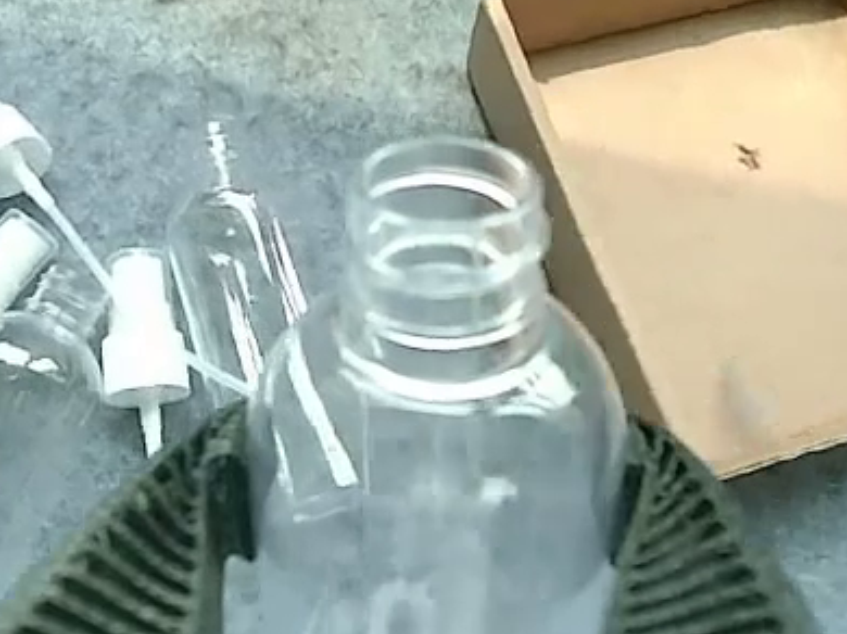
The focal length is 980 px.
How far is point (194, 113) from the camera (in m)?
0.311
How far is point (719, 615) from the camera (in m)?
0.090
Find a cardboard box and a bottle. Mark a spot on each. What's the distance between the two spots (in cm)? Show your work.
Cardboard box: pixel (819, 229), depth ≈ 32.4 cm
Bottle: pixel (437, 435), depth ≈ 10.8 cm
Offset in the image plane ≈ 13.3 cm
Depth offset = 32.4 − 10.8 = 21.6 cm
Total distance = √(offset in the image plane² + depth offset²) = √(13.3² + 21.6²) = 25.4 cm
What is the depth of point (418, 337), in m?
0.107
